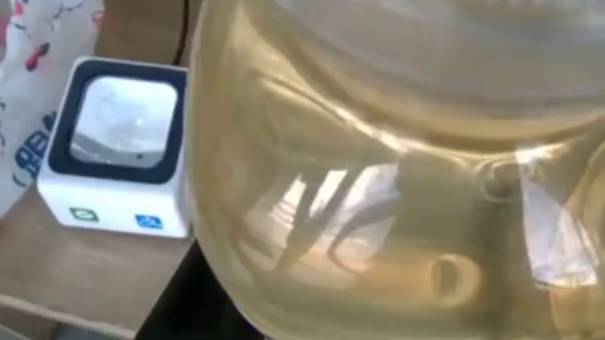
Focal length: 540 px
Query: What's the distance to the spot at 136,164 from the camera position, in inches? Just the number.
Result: 14.6
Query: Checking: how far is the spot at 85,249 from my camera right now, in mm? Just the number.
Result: 398
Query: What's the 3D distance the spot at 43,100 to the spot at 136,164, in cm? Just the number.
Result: 9.3
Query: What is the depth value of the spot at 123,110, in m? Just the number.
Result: 0.386
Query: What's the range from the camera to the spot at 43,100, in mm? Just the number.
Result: 403
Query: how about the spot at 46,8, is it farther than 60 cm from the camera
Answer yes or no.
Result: No
